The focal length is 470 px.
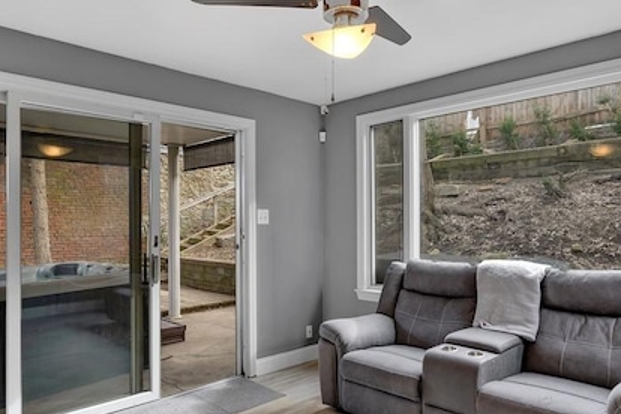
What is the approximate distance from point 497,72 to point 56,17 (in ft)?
9.68

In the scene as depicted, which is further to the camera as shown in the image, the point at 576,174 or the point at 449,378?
the point at 576,174

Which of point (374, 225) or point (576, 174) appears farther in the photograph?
point (374, 225)

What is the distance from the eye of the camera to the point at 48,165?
3047mm

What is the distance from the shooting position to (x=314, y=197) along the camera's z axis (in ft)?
15.2

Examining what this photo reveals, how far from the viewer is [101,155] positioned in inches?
129

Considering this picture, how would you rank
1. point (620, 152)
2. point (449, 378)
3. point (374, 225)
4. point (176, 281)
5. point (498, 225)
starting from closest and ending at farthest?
point (449, 378), point (620, 152), point (498, 225), point (374, 225), point (176, 281)

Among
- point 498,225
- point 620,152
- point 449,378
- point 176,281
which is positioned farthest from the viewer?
point 176,281

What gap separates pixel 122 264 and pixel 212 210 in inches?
253

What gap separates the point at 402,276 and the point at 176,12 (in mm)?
2446

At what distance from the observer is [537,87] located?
11.0ft

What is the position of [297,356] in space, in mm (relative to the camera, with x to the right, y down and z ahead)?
(-122, 1409, 4390)

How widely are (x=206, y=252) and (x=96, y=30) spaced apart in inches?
260

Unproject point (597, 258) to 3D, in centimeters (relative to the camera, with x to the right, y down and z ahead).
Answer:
(194, 35, 320)

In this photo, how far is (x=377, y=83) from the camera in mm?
4034

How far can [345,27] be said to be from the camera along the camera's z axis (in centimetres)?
195

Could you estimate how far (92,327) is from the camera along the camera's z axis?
3209mm

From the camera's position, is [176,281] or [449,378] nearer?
[449,378]

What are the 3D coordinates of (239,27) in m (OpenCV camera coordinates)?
(-0.43, -1.06, 2.84)

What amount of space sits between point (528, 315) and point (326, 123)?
2647 mm

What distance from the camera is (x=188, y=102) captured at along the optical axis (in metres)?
3.70

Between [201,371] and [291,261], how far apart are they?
1.28m

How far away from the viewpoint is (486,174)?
380 centimetres
